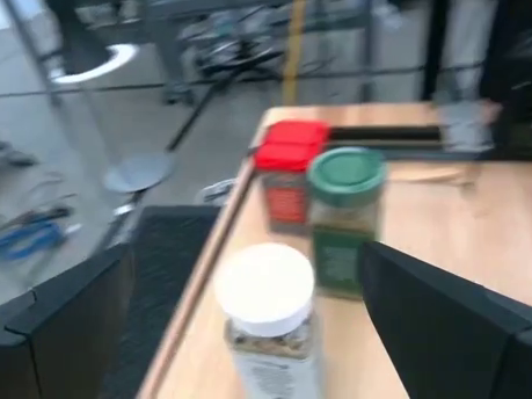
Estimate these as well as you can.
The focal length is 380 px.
The green-lidded jar located at (348, 168) measures 4.1 cm across.
Looking through the camera, the green-lidded jar located at (348, 168) is about 22.6 cm away.
Measured from the camera, the small jar located at (266, 276) is 17.7 cm away.
